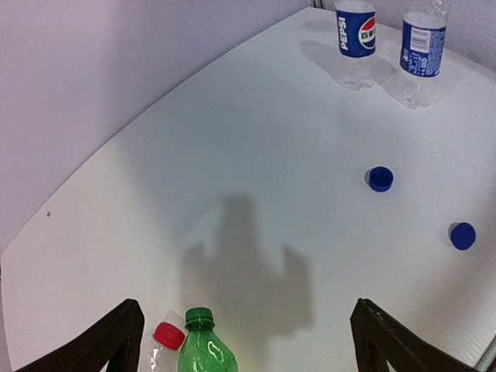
Starting at the red cap at (169, 336) and applying the offset to the blue cap at (381, 177) twice, on which side of the blue cap at (381, 177) do you land, left or right?
right
Should a gripper that must stay clear of the blue cap at (381, 177) avoid moving right from the green bottle at (204, 353), as seen by the camera?
yes
To move the red cap at (169, 336) closer to the middle of the picture, which way would it have to go, left or right?
right
